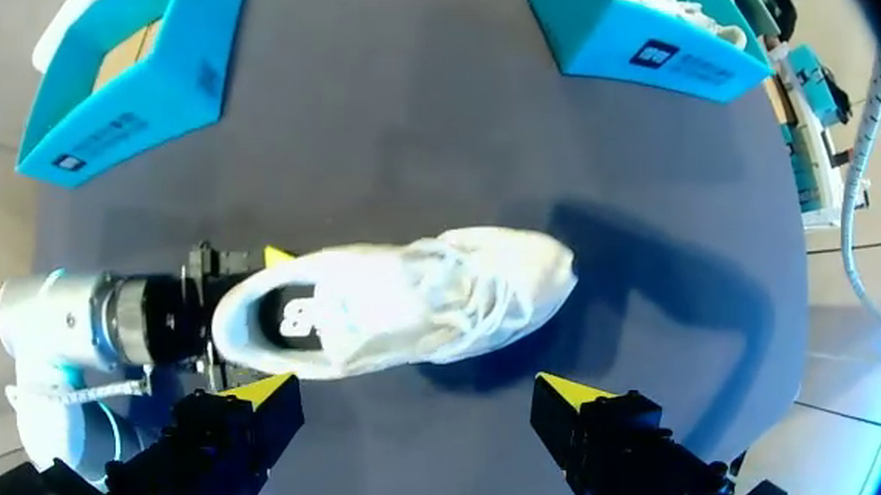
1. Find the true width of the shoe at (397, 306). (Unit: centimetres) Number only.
8.0
